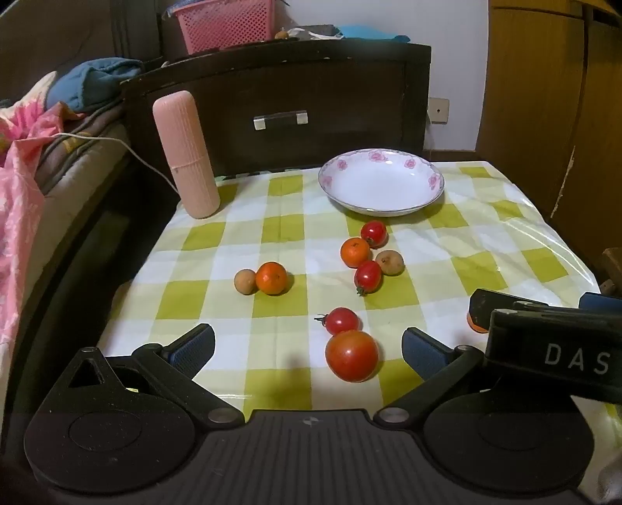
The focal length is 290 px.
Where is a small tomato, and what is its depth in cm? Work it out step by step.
Position in the image: (341, 319)
Opposite edges: (322, 325), (357, 316)
Size in pixels = sqrt((357 - 322)^2 + (325 - 316)^2) = 36 px
Real size ≈ 3.2 cm
Distance = focal length * real size / size in pixels = 290 * 3.2 / 36 = 25.8 cm
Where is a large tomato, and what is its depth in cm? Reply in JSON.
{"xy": [351, 354], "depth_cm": 20.9}
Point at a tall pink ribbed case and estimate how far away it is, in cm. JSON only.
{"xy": [187, 154], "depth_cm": 34.8}
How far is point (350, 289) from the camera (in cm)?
30.4
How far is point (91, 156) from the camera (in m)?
0.321
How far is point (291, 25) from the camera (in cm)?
63.2
